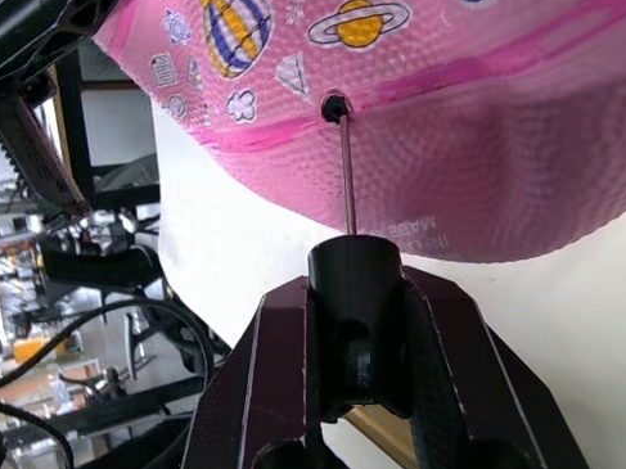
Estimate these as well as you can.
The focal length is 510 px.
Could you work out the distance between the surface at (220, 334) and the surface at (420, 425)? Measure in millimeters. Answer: Around 399 millimeters.
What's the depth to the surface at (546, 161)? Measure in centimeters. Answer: Maybe 8.0 centimeters.
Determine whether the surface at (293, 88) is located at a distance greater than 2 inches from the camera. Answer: Yes
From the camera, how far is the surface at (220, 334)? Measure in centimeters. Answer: Close to 45.5 centimeters.
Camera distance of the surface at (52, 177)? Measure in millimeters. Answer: The depth is 133 millimeters.
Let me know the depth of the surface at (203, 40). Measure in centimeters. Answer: Estimated at 12.2 centimeters.
